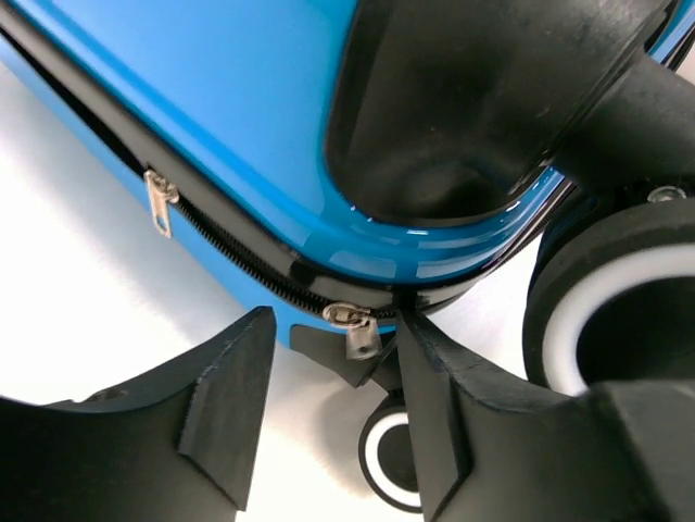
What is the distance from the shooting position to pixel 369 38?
0.087 metres

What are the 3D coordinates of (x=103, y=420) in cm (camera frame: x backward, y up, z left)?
(-4.7, -1.7, 2.8)

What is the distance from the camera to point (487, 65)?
3.39 inches

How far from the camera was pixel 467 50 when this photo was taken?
0.086m

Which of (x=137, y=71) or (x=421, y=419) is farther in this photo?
(x=137, y=71)

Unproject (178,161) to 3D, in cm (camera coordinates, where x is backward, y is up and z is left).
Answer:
(-15.5, 3.9, 6.3)

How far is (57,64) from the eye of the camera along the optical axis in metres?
0.180

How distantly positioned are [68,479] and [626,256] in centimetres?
11.0

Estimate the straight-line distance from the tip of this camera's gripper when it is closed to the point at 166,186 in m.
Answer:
0.086

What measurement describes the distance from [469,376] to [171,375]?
0.195 feet

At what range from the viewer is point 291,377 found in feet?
0.831

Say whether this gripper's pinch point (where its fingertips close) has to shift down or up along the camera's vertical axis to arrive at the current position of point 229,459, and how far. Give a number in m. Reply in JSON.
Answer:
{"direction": "down", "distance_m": 0.026}

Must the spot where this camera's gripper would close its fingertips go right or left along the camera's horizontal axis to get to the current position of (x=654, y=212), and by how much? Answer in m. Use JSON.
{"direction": "right", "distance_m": 0.073}

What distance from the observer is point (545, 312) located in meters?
0.114

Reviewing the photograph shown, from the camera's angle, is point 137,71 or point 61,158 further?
point 61,158

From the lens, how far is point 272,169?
5.02 inches

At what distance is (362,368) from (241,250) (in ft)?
0.263

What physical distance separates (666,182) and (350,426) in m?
0.201

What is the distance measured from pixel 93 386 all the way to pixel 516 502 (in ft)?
0.794

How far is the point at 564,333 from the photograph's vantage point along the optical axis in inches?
4.49

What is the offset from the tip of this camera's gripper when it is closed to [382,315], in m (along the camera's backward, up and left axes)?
(-0.010, -0.002, -0.018)

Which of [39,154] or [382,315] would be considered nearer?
[382,315]

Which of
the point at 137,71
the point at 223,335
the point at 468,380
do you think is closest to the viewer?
the point at 468,380

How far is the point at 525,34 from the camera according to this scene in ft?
0.267

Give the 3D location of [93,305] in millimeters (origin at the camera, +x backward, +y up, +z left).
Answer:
(-250, -22, 153)

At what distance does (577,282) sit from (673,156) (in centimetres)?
3.4

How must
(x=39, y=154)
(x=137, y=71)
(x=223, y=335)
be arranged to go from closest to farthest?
(x=223, y=335), (x=137, y=71), (x=39, y=154)
